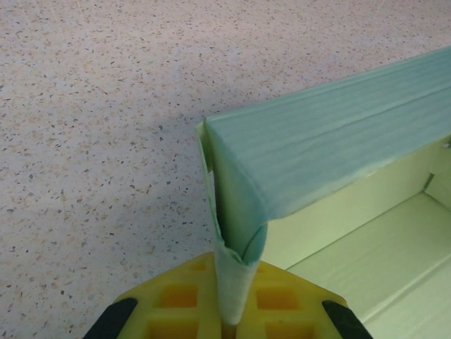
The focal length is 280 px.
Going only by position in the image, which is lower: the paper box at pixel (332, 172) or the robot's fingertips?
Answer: the robot's fingertips
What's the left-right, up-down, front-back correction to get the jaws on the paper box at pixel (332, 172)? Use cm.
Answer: 2.5 to the right, 4.1 up, 0.7 back
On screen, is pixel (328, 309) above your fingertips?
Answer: no
